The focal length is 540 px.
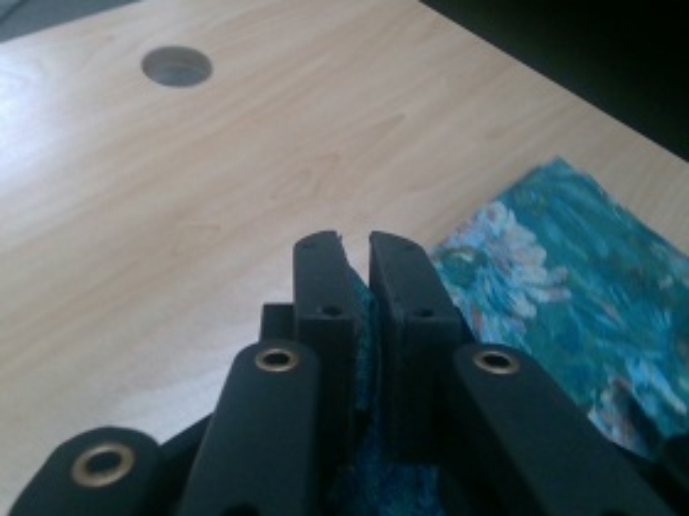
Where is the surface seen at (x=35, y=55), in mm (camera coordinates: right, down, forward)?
(-210, -138, 345)

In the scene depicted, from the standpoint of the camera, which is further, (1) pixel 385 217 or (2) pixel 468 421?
(1) pixel 385 217

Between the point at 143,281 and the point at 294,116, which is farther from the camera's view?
the point at 294,116

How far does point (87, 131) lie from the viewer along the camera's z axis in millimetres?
313

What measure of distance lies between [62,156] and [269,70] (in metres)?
0.163

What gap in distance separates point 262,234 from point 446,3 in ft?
1.343

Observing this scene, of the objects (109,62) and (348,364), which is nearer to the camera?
(348,364)

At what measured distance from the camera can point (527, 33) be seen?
0.555 metres

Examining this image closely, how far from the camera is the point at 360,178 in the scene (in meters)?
0.339

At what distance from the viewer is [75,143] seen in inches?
12.00

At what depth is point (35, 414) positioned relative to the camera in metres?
0.212

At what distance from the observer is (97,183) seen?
291 mm

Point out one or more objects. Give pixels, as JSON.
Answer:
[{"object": "cloth", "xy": [631, 328]}]

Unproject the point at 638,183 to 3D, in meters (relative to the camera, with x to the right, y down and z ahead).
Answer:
(0.210, -0.054, 0.398)

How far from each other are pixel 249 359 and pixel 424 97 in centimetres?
37.0

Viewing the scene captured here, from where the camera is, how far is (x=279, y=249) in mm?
291

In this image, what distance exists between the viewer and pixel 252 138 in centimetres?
34.0

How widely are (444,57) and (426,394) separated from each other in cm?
42.1
